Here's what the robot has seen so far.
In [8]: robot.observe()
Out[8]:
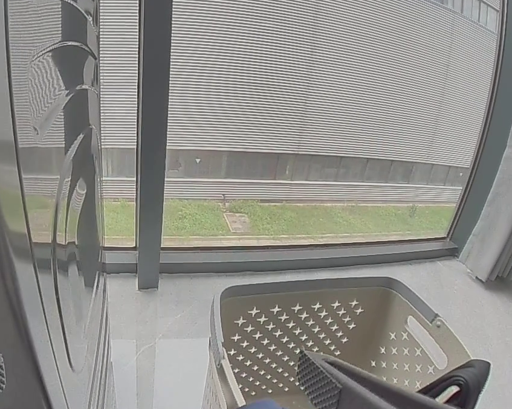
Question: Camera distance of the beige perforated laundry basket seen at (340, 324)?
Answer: Approx. 60.5 cm.

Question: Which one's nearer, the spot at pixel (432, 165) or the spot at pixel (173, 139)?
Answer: The spot at pixel (173, 139).

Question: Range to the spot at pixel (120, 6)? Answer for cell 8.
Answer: Approx. 65.4 cm.

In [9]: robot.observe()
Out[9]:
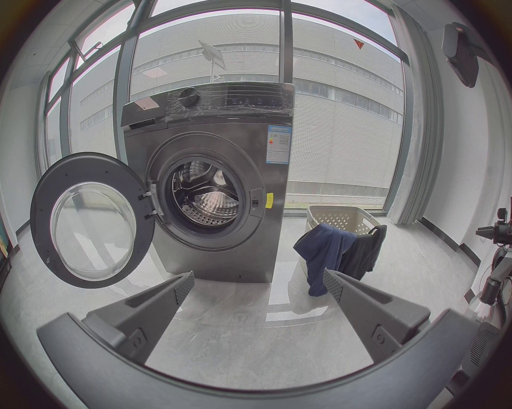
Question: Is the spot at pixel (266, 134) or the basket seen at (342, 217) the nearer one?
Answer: The spot at pixel (266, 134).

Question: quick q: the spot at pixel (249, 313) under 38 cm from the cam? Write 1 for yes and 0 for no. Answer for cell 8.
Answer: 0

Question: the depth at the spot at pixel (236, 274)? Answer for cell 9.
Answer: Approx. 61.4 cm.

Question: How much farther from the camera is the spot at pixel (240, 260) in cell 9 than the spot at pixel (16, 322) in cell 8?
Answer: 43.8 cm.

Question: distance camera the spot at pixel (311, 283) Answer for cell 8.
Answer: Approx. 53.7 cm.

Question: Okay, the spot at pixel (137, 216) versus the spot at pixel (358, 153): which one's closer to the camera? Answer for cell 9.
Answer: The spot at pixel (137, 216).

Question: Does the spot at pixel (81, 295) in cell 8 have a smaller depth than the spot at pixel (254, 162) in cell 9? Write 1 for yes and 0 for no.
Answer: 1

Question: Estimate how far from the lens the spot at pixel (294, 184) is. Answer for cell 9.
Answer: Approx. 125.8 cm.

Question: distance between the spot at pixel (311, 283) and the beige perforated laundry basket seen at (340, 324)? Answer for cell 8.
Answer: Approx. 13.9 cm.

